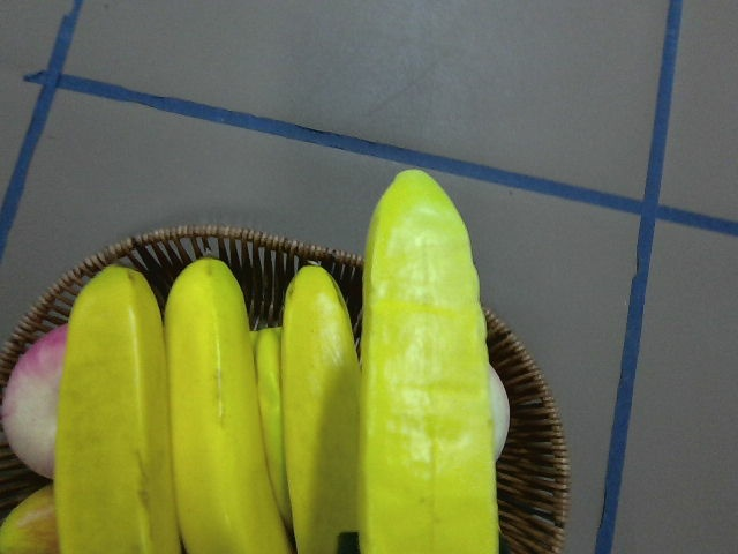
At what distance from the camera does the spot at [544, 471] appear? 279 millimetres
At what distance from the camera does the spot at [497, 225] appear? 379 millimetres
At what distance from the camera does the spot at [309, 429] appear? 169 millimetres
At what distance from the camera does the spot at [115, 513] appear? 141 millimetres
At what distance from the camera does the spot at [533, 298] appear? 372 millimetres
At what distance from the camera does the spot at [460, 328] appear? 127 millimetres
